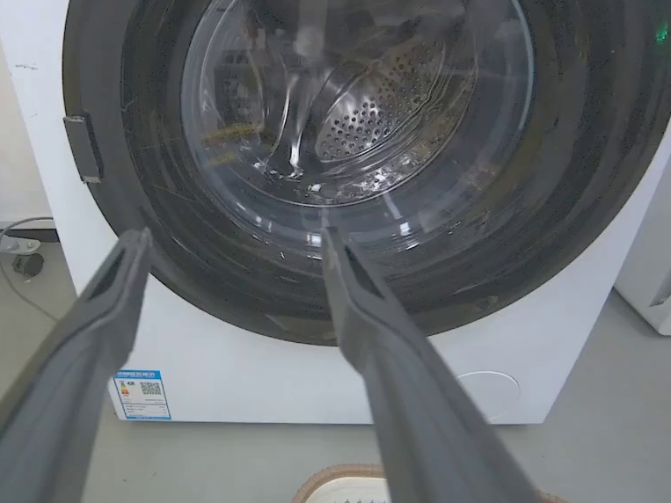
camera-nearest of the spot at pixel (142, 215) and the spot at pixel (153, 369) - The spot at pixel (142, 215).
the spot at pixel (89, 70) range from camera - 12.0 inches.
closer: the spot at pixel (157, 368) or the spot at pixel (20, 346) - The spot at pixel (157, 368).
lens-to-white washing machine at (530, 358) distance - 23.2 inches.
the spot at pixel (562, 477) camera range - 25.3 inches.
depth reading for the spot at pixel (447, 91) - 16.6 inches.
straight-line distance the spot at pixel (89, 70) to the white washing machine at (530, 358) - 23.0 inches.
